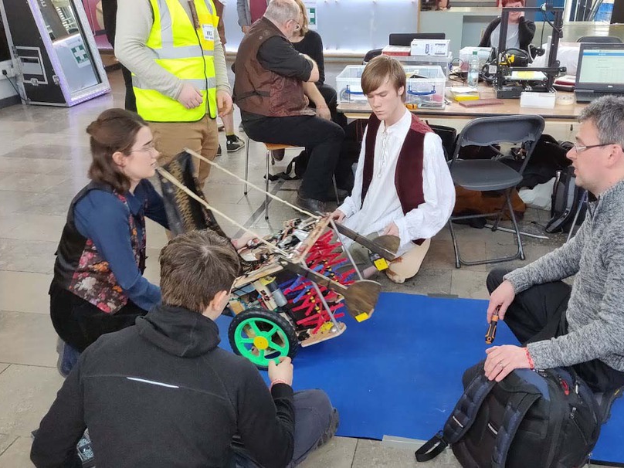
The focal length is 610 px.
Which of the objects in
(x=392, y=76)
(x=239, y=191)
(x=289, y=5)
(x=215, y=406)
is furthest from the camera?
(x=239, y=191)

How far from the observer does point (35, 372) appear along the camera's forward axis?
101 inches

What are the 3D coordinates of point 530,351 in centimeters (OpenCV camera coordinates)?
(64, 34, 180)

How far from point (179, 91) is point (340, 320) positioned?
1.38 meters

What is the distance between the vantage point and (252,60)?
369 centimetres

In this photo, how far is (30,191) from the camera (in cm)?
456

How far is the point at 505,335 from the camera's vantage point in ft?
8.83

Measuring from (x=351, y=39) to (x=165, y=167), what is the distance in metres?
7.09

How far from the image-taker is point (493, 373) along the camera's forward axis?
1.79 meters

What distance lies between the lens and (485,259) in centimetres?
345

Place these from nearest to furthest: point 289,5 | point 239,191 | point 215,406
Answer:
1. point 215,406
2. point 289,5
3. point 239,191

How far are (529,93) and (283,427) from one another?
9.21 feet

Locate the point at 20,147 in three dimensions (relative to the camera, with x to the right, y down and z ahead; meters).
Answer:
(-2.65, -0.79, 5.59)

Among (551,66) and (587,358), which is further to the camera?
(551,66)

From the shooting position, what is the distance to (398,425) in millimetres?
2211

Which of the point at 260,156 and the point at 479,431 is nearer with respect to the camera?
the point at 479,431

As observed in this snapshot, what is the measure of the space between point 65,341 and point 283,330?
81 centimetres

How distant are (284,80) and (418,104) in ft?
2.71

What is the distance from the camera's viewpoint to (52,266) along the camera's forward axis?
3478 mm

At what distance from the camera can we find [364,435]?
217 cm

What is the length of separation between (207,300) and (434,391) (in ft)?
4.14

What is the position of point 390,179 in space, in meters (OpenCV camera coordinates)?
(0.39, -0.27, 3.04)

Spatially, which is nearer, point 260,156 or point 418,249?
point 418,249
